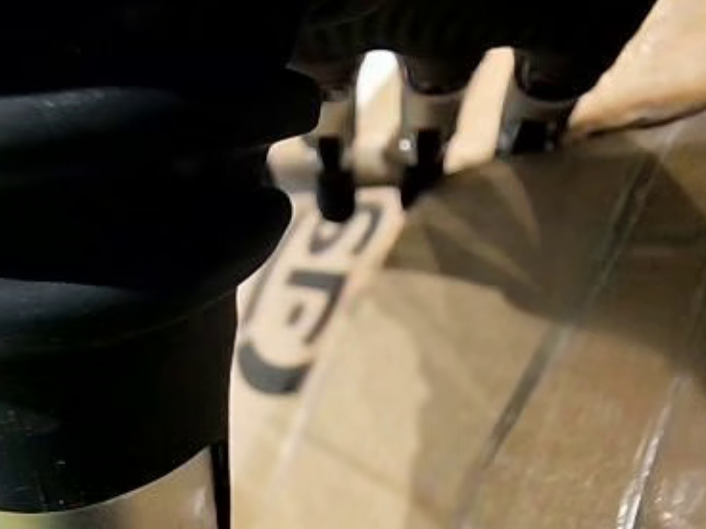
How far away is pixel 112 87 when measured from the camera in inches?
2.00

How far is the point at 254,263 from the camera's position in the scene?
67 millimetres

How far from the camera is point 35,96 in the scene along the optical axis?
4.9 centimetres

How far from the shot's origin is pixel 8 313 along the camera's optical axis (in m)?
0.05

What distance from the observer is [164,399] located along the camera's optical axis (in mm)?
67

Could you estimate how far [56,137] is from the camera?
0.05 meters

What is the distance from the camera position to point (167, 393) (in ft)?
0.22

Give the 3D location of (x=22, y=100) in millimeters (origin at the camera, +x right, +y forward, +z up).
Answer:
(-28, 48, 14)

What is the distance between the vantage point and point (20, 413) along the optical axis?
60mm

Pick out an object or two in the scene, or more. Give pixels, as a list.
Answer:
- cardboard box [607,372]
